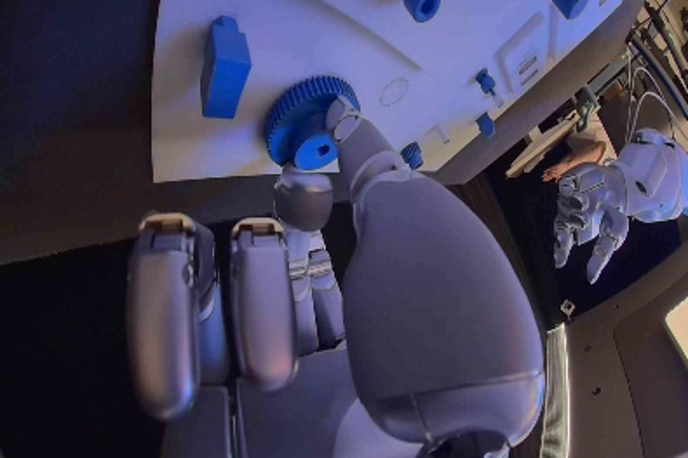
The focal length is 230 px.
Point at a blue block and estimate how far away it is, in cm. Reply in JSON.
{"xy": [223, 65], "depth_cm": 5.9}
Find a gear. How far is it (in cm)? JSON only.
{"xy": [307, 122], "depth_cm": 11.9}
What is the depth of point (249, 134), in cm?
12.6
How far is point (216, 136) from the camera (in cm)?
11.4
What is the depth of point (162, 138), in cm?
9.3
